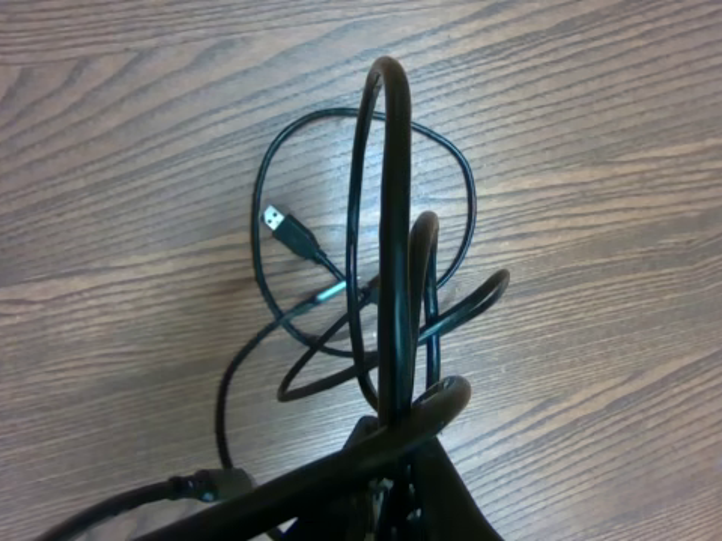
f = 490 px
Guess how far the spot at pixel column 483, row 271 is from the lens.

about 13.3 inches

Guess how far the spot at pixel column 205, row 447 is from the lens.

about 12.9 inches

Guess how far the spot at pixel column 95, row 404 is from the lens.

about 12.5 inches

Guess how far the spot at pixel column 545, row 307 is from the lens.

about 13.6 inches

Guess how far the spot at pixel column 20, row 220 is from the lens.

about 12.0 inches

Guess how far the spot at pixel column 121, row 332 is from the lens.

about 12.5 inches

